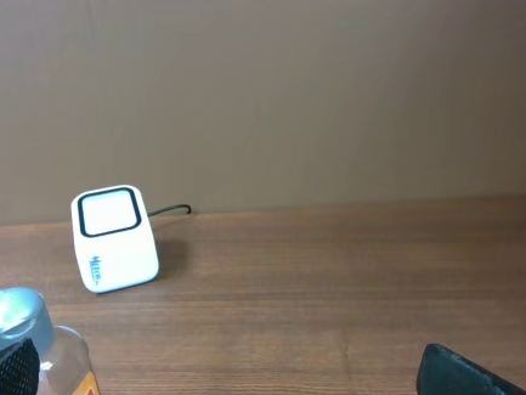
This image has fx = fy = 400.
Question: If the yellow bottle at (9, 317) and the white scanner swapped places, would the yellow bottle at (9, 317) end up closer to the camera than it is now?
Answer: No.

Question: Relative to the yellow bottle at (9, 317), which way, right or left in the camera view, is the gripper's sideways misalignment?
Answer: Right.

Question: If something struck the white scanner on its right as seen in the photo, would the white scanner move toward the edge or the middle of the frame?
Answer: The edge.

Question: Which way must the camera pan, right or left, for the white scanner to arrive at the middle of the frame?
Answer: Left.

